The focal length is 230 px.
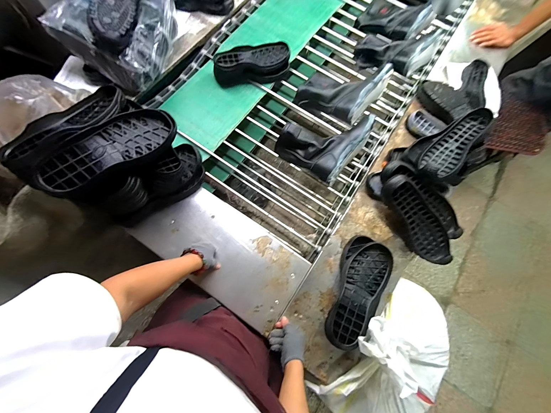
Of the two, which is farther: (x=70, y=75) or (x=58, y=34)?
(x=70, y=75)

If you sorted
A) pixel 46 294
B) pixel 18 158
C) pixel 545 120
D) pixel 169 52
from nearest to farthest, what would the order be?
pixel 46 294 < pixel 18 158 < pixel 169 52 < pixel 545 120

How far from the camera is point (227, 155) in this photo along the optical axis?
118.3 centimetres

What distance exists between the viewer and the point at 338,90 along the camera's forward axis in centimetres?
89.0

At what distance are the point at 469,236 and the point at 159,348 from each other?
2054 millimetres

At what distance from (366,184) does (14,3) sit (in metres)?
1.708

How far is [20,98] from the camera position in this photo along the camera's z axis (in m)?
0.567

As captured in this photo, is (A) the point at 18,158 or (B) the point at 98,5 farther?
(B) the point at 98,5

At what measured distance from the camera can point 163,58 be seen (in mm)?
845

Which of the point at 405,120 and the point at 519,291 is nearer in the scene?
the point at 405,120

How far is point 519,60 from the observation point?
4.894 ft

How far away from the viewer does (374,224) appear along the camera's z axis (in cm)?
75.2

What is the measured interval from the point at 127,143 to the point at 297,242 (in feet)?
2.017

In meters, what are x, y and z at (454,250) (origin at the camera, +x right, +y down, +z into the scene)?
(1.214, 0.301, 1.584)

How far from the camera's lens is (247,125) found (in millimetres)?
1243

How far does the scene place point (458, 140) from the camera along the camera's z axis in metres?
0.730

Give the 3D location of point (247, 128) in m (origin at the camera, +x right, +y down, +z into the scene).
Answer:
(-0.150, -0.418, 1.246)

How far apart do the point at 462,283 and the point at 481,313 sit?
0.731 ft

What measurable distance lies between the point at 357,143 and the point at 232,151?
64.8 centimetres

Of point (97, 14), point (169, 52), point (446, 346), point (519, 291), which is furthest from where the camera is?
point (519, 291)

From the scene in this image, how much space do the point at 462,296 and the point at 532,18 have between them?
147.0cm

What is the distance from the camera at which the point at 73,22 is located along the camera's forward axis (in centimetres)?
77.3

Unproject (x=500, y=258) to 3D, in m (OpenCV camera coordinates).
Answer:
(1.582, 0.366, 1.634)
